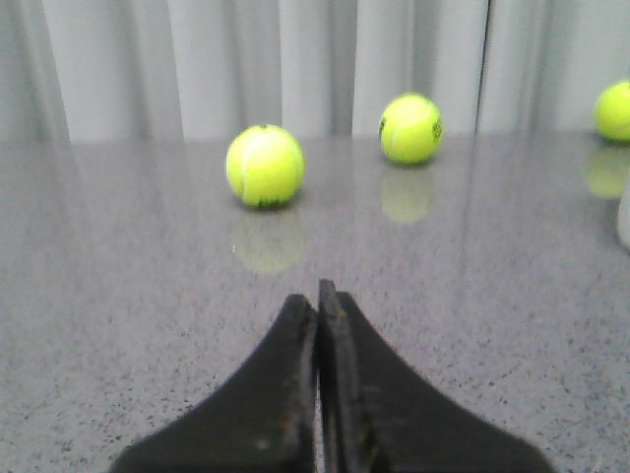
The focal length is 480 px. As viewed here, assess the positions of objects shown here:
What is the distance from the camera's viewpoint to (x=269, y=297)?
0.302m

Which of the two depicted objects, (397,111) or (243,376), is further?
(397,111)

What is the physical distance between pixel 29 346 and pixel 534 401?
26.1cm

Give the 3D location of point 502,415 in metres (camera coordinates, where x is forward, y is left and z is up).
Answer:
(0.208, -0.080, -0.086)

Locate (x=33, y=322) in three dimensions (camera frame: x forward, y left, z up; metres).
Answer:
(0.291, 0.169, -0.065)

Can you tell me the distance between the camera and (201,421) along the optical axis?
65 mm

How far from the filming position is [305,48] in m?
0.611

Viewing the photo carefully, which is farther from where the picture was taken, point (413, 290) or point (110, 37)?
point (110, 37)

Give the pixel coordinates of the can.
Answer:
(625, 218)

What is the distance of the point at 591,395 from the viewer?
215mm

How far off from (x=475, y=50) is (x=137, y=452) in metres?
0.651

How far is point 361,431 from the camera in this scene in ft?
0.226

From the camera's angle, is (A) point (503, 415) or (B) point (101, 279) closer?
(A) point (503, 415)

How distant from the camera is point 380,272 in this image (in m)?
0.322

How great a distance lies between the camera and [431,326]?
0.266 meters

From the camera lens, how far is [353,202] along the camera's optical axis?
43.9 centimetres

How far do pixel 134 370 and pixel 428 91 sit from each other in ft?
1.734

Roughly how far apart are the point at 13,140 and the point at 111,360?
577 mm
